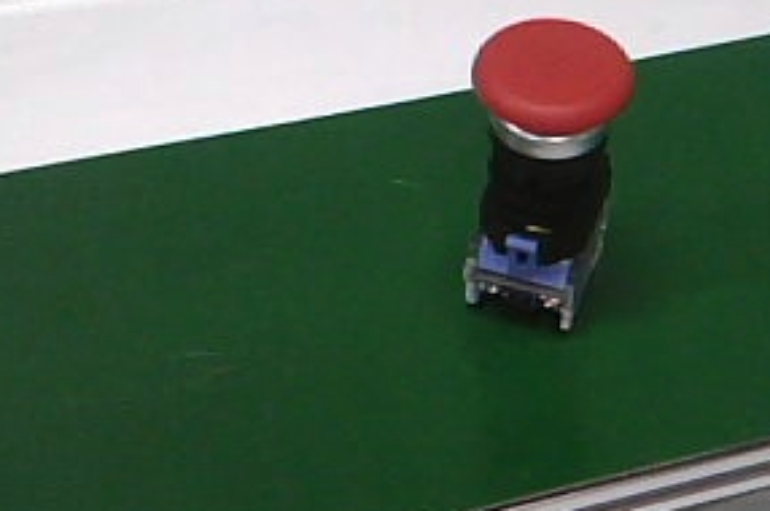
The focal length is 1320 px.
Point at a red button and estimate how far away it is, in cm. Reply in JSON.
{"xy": [550, 76], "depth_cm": 28.6}
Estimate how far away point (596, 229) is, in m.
0.328
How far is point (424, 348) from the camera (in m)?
0.347
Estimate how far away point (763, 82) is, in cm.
41.6
